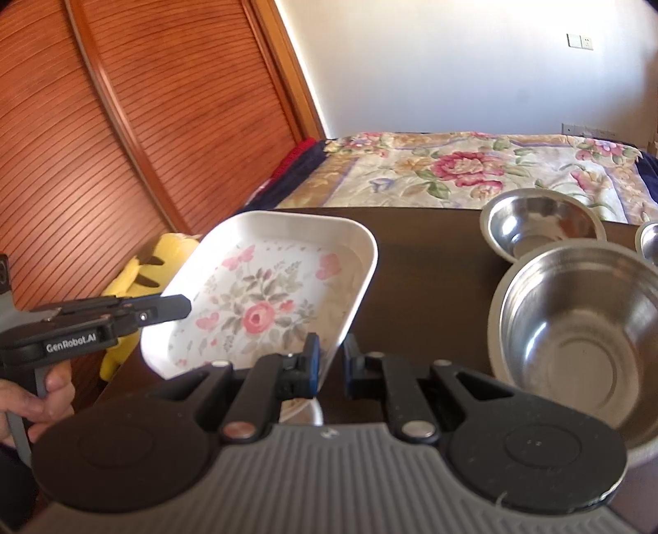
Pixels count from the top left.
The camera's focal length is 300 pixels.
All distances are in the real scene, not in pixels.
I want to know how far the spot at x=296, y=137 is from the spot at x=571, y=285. 1.292 meters
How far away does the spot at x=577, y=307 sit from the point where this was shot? 0.195 meters
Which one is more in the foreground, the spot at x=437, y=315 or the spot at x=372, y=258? the spot at x=372, y=258
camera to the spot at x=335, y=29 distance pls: 1.618 meters
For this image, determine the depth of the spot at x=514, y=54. 1.214 meters
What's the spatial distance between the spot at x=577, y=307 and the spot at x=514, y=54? 1.885 meters
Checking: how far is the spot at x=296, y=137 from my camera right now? 1.274 meters
